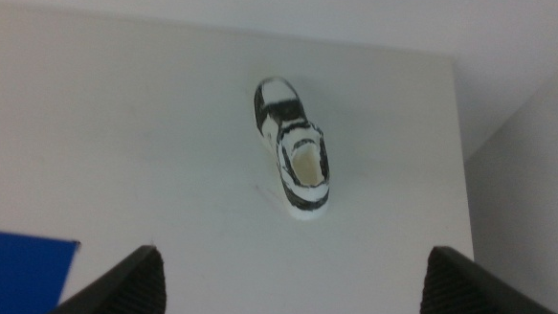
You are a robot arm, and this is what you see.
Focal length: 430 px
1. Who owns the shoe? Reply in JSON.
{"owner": null, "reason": "The photo can't show who owns it."}
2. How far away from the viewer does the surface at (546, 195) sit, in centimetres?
roughly 58.6 cm
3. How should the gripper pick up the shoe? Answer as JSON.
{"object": "shoe", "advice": "Close the fingers gently across its narrow width, then lift slowly so it doesn't twist or get crushed."}
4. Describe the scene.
A small black and white shoe sits on a plain, pale grey surface. Part of a flat blue object shows at the left edge, and two dark, blurry gripper fingers reach in from the bottom.
